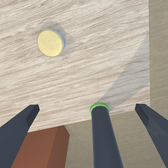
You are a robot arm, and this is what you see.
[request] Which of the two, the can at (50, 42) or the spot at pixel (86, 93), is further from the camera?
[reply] spot at pixel (86, 93)
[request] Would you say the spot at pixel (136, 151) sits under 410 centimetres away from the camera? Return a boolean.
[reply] true
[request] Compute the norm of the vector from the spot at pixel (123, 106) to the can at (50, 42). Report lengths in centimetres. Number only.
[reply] 41
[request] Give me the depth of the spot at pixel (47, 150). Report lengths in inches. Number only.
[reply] 52
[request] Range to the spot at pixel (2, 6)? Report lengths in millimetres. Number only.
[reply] 316
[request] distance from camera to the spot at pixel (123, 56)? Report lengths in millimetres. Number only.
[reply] 383
